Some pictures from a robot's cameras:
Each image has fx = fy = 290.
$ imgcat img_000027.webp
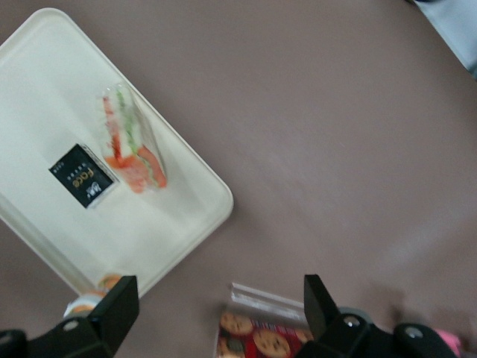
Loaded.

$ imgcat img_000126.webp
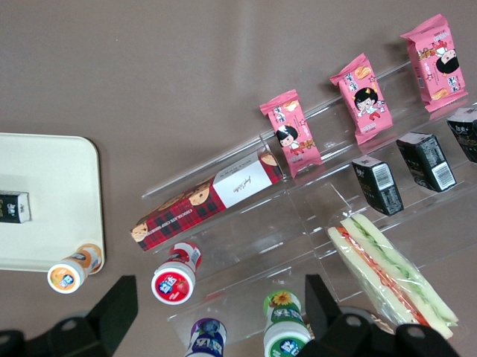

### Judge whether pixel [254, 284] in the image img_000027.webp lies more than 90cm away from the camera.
No.

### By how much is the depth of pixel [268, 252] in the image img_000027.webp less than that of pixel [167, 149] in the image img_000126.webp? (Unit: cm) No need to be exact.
8

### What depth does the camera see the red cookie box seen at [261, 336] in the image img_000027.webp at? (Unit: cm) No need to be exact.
37

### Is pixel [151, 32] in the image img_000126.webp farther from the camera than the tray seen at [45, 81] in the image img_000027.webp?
Yes.

